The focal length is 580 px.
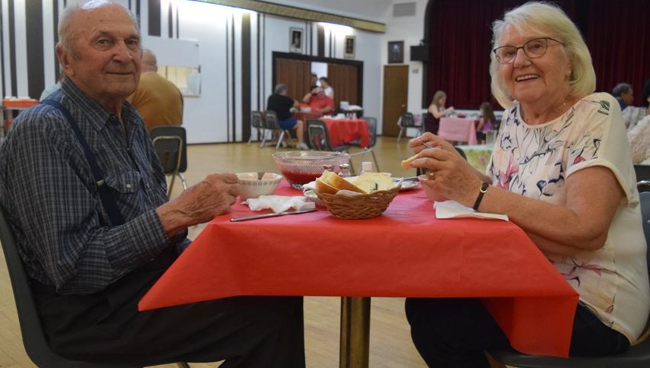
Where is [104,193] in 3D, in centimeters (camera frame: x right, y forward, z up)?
(-55, 143, -2)

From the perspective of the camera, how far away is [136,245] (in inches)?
54.0

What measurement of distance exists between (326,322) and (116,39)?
176cm

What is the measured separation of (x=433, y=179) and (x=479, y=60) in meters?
15.2

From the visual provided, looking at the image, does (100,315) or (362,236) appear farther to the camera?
(100,315)

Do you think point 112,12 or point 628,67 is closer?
point 112,12

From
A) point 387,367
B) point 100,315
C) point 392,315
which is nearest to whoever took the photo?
point 100,315

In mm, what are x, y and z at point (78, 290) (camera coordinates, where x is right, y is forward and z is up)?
(-584, 1370, -251)

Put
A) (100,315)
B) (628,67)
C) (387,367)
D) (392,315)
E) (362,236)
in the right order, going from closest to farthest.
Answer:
(362,236) → (100,315) → (387,367) → (392,315) → (628,67)

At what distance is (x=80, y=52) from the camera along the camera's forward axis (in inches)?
60.6

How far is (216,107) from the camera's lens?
13508 millimetres

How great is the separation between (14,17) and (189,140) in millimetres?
4205

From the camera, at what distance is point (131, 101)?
4.80 m

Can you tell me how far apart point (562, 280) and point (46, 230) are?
112 cm

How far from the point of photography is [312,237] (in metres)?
1.19

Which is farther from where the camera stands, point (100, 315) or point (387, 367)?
point (387, 367)

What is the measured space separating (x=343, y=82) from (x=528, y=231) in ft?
51.2

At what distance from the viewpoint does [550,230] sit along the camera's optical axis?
4.29 ft

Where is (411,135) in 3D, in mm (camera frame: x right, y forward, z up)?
(2562, 17188, 1433)

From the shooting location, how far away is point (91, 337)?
4.55ft

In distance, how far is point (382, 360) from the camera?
242 centimetres

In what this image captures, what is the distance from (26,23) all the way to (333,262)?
11.0m

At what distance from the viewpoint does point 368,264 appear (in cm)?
119
